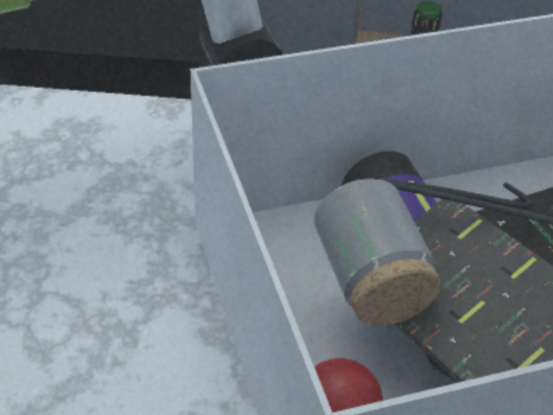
the book @ column 499, row 301 distance from the point at column 378, row 223:
132 millimeters
distance from camera to the book @ column 499, row 301:
774 millimeters
estimated 3D distance, the jar @ column 376, row 252 to the point at column 536, row 173:
414 millimeters
